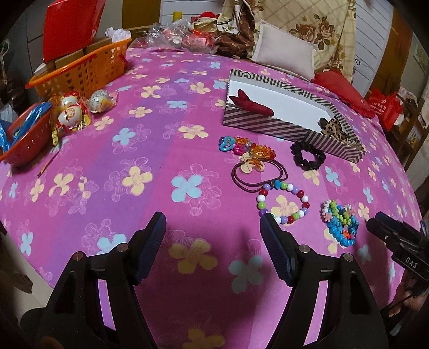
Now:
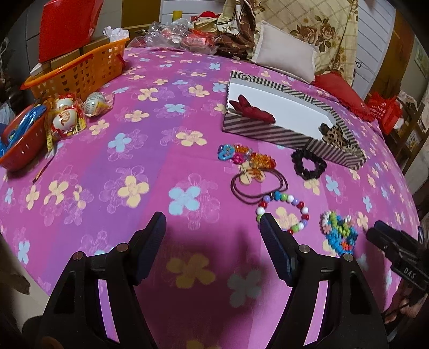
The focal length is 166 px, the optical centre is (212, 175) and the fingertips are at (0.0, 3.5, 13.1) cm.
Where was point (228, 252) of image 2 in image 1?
[229, 238]
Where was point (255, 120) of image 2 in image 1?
[254, 113]
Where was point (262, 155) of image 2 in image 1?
[261, 146]
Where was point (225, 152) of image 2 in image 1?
[226, 144]
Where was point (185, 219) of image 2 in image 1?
[187, 205]
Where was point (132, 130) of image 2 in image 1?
[135, 125]
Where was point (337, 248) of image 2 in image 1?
[339, 236]
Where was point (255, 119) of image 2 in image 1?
[254, 113]
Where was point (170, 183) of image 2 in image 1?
[173, 173]
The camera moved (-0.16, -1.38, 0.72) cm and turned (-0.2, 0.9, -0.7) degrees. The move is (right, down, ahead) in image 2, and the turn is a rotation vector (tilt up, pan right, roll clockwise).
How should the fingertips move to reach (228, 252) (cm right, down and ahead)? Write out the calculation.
In image 1: (229, 238)
Lens distortion: too large to triangulate
Depth ≈ 15.2 cm
Right of the camera ≈ 1.6 cm
Down from the camera ≈ 7.6 cm
Offset = (right, down, depth) - fingertips = (1.6, 7.6, 15.2) - (0.0, 3.5, 13.1) = (1.6, 4.1, 2.1) cm
Would the fingertips close on that exact spot? no
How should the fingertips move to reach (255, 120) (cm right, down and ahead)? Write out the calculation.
In image 1: (254, 113)
Lens distortion: small
With the camera's turn undone = (254, 113) rotated by (0.2, -0.9, 0.7) degrees = (252, 113)
Shift in y = 113 - 120 = -7 px, too small to triangulate
Depth ≈ 23.1 cm
Right of the camera ≈ 6.4 cm
Down from the camera ≈ -8.2 cm
Offset = (right, down, depth) - fingertips = (6.4, -8.2, 23.1) - (0.0, 3.5, 13.1) = (6.4, -11.7, 10.0) cm
Would the fingertips close on that exact spot? no
